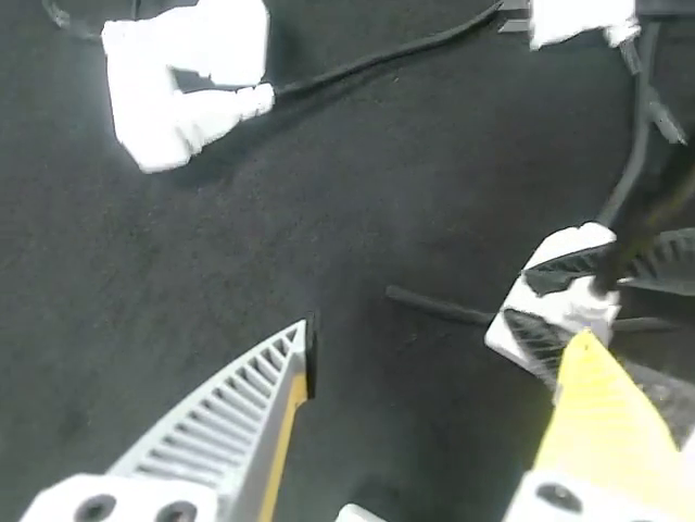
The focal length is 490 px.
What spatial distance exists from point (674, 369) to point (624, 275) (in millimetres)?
76

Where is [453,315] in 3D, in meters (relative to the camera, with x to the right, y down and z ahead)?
(0.045, 0.023, 0.188)

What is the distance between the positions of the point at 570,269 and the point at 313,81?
0.436ft

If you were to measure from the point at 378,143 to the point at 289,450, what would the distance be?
12.6 cm

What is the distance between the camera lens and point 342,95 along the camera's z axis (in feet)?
0.711

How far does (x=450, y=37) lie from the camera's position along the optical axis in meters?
0.222

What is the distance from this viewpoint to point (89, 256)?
19.7 centimetres

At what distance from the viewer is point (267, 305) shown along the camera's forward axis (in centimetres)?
19.1

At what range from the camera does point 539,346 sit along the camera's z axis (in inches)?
5.52

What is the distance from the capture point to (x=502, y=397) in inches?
7.07

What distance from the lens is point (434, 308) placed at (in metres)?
0.189

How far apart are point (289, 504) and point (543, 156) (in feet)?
0.548

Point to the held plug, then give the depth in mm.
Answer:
[556, 303], 147 mm

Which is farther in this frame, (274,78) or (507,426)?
(274,78)

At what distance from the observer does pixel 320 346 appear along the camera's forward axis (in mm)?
186

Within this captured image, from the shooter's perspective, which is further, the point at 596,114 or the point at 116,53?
the point at 596,114

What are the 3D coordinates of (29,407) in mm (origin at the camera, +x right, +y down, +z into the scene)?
(-112, 56, 181)

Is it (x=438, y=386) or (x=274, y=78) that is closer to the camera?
(x=438, y=386)
